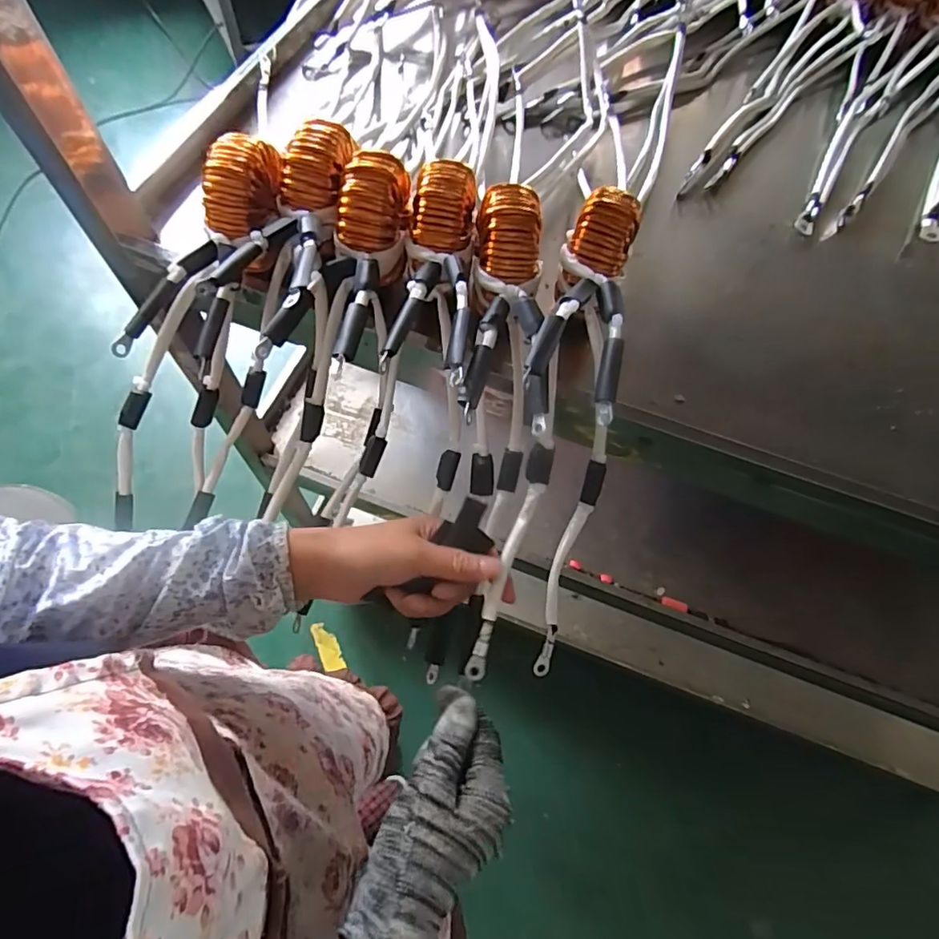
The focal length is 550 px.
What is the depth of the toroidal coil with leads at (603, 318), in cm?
40.5
